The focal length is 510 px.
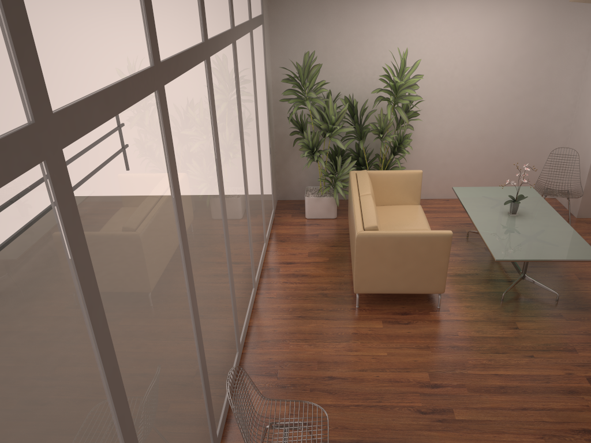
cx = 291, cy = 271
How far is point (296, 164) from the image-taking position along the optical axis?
23.7ft

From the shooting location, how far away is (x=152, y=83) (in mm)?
2170

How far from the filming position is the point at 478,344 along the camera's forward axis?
14.5 ft

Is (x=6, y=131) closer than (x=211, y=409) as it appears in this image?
Yes

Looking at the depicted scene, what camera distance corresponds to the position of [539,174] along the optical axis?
7.08 meters

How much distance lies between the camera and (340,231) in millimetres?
6516

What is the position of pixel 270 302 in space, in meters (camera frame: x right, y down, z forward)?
(-0.21, 0.32, 5.11)

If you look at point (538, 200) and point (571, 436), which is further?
point (538, 200)

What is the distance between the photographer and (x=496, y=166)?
7.07 metres

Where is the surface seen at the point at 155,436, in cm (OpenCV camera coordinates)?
(-60, 73, 223)

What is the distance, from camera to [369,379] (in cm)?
407

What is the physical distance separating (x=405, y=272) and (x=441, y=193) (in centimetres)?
301

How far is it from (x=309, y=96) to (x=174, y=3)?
3.62 metres

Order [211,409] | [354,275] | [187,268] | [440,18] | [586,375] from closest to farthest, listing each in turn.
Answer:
[187,268]
[211,409]
[586,375]
[354,275]
[440,18]

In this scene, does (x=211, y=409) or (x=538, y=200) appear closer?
(x=211, y=409)

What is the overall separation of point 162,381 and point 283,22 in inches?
214

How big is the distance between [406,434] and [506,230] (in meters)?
2.55

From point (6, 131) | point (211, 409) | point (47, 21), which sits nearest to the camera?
point (6, 131)

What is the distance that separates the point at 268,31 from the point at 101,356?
18.6 feet

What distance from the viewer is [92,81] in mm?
1636

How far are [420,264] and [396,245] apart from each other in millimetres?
305

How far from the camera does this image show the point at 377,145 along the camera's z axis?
23.1 ft

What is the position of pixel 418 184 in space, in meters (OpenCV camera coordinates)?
(1.51, -1.03, 6.06)
